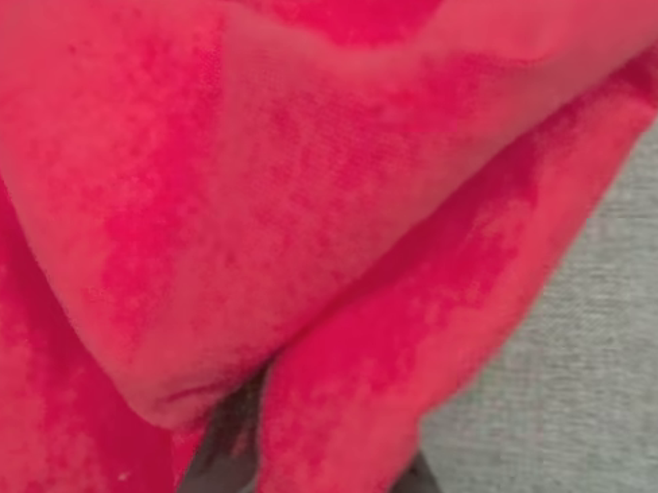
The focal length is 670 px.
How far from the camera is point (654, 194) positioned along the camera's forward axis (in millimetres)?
136

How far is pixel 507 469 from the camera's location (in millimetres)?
132

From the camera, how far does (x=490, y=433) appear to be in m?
0.13

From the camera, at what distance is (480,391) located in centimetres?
13.5

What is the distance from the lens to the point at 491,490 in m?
0.13

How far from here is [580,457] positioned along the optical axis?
5.14 inches

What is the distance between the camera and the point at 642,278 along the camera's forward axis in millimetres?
134
